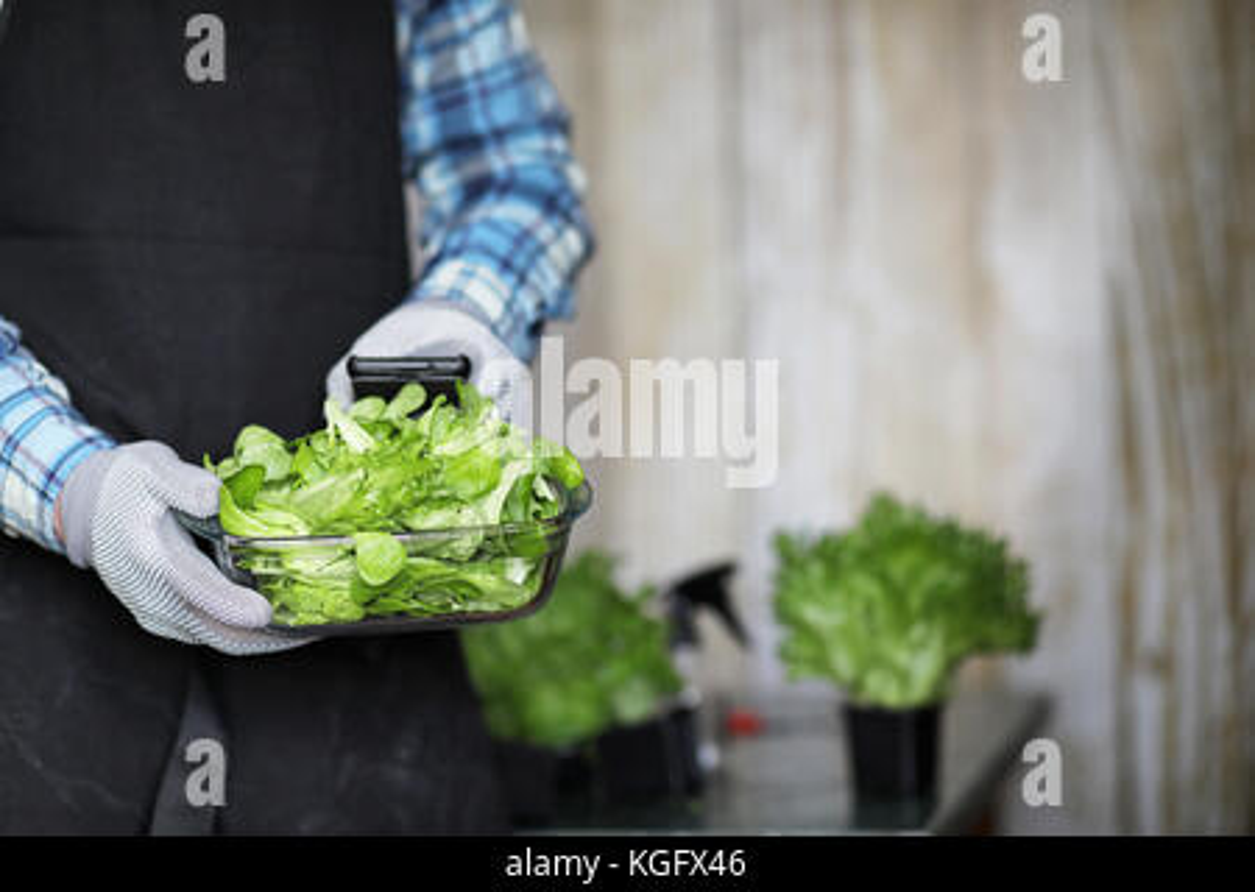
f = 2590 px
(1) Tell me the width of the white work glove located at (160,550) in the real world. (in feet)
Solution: Around 0.3 ft.
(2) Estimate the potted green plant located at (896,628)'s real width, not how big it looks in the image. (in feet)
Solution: Around 0.7 ft.
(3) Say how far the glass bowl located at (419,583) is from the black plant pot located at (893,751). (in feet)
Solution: Around 2.6 ft.
